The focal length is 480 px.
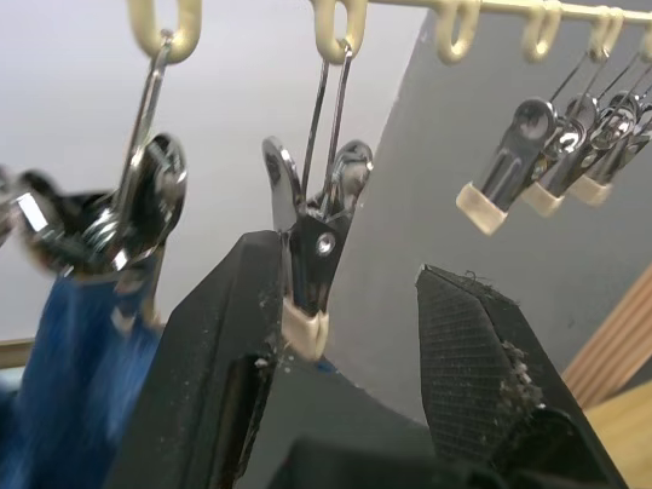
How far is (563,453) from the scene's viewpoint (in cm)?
6.4

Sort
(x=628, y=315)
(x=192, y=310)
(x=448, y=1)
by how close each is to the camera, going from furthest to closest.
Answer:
(x=628, y=315) > (x=448, y=1) > (x=192, y=310)

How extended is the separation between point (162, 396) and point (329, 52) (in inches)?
4.65

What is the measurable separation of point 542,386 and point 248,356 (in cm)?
4.1

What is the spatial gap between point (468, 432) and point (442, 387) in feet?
0.04

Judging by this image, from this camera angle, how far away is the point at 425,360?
94mm

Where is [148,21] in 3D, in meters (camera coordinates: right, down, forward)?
(-0.043, -0.054, 0.113)

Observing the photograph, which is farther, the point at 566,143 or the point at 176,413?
the point at 566,143

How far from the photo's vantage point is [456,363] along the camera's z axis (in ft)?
0.27

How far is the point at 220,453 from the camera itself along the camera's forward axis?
5.9 centimetres

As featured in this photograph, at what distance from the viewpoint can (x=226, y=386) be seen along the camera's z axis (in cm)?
6.2

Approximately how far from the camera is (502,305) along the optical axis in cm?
8.4

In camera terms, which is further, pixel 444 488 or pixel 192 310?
pixel 192 310

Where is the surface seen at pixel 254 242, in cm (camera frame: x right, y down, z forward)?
(-1.4, 0.0, 9.4)

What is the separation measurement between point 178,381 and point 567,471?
2.05 inches

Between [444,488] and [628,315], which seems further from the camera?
[628,315]

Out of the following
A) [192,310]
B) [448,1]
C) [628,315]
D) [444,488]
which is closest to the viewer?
[444,488]

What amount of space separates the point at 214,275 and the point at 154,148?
0.089 feet

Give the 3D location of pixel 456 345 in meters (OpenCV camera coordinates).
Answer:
(0.023, 0.018, 0.084)

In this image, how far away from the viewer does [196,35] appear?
12.1 cm

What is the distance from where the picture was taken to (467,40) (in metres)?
0.17

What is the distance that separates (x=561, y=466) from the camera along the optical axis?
0.06 meters
